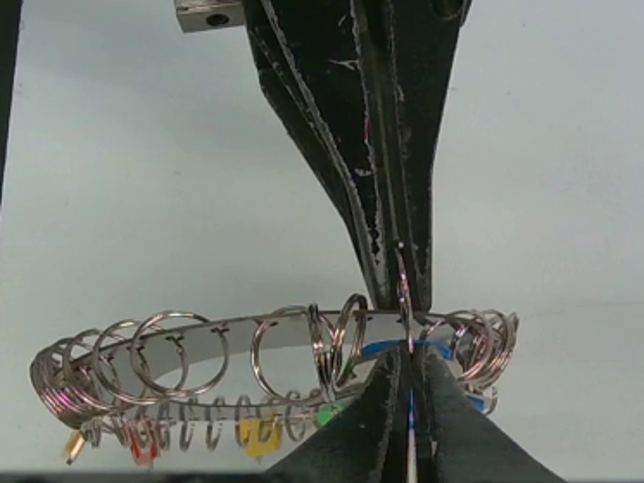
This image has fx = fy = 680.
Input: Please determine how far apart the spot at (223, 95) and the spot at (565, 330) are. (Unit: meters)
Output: 0.32 m
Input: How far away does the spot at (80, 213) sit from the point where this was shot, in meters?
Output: 0.43 m
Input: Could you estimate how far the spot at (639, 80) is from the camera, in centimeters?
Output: 68 cm
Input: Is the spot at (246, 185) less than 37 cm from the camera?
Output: no
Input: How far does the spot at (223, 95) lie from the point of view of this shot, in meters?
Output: 0.49 m
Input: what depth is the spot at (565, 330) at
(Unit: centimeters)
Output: 52 cm
